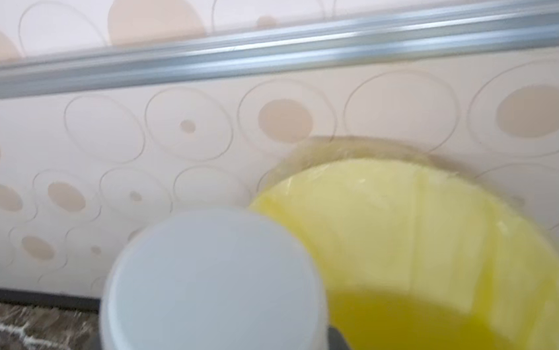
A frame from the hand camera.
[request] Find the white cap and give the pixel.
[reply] (211, 298)
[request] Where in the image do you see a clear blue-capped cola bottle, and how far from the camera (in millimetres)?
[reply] clear blue-capped cola bottle not found
